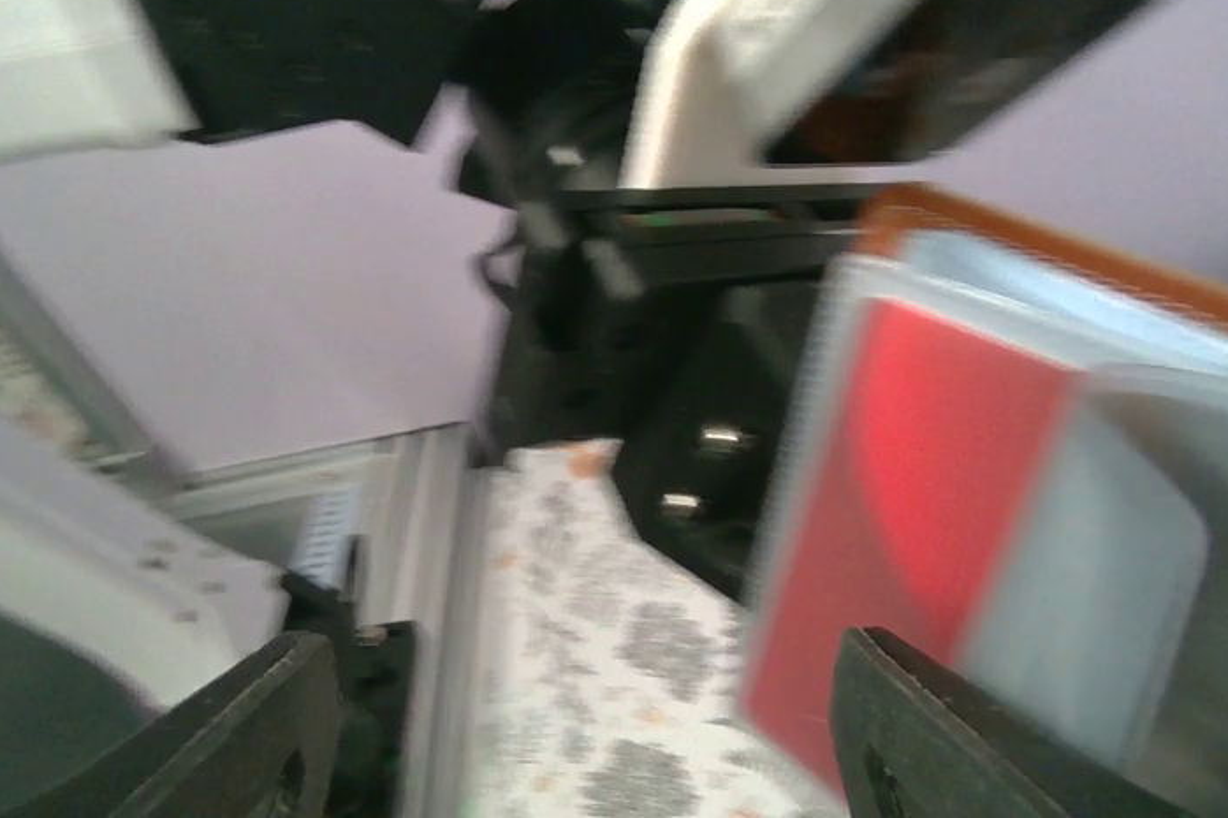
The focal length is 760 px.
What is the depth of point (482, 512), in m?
0.612
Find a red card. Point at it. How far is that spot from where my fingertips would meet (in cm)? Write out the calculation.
Where the fingertips would meet: at (591, 671), depth ~ 9.5 cm
Red card: at (954, 403), depth ~ 9.4 cm
Ahead = object depth - fingertip depth = 9.4 - 9.5 = -0.1 cm
Right of the fingertips ~ 4.5 cm
Down from the fingertips ~ -3.4 cm
Straight-line distance = sqrt(ahead**2 + right**2 + down**2) = sqrt((-0.1)**2 + 4.5**2 + (-3.4)**2) = 5.6 cm
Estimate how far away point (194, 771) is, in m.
0.062
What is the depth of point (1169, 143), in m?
0.533
